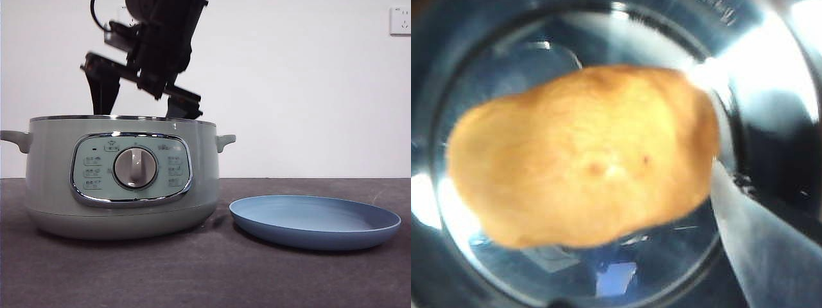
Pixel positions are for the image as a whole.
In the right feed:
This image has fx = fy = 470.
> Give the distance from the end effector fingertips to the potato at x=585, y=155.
~15 millimetres
